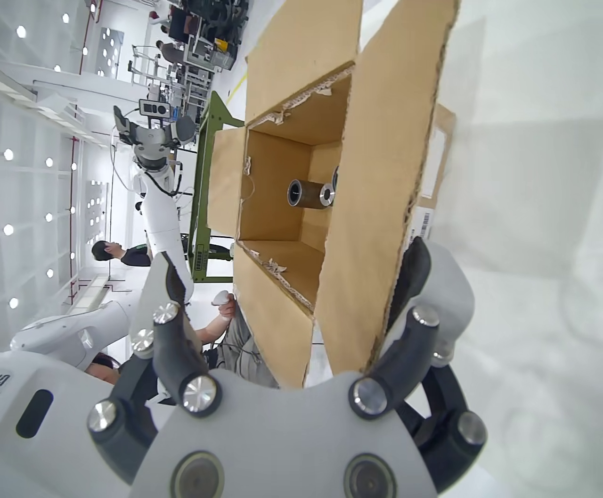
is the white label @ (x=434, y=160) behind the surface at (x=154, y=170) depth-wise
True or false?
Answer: false
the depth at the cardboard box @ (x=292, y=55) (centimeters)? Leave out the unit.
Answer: 25.3
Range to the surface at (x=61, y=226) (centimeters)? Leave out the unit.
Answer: 530.0
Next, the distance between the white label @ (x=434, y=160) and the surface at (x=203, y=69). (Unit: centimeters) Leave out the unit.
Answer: 554.8
